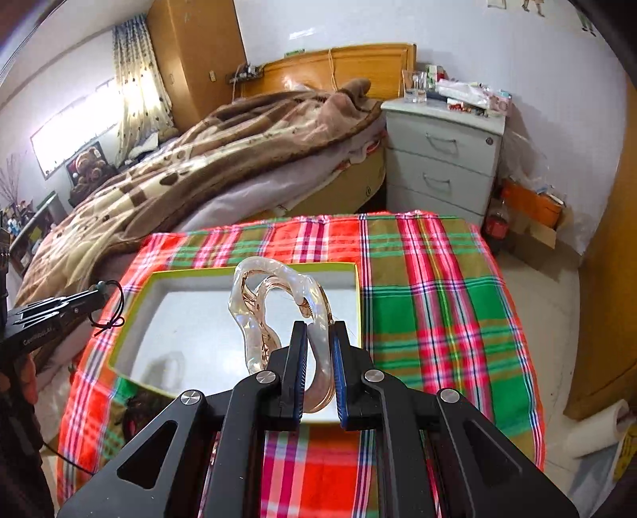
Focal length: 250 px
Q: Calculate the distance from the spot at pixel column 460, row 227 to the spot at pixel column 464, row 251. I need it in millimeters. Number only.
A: 50
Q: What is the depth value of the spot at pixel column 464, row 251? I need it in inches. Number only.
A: 10.8
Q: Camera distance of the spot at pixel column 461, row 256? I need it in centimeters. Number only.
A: 26.7
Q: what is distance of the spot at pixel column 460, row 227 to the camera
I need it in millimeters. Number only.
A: 304
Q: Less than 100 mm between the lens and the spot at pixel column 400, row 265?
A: No
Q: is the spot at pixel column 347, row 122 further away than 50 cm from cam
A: Yes
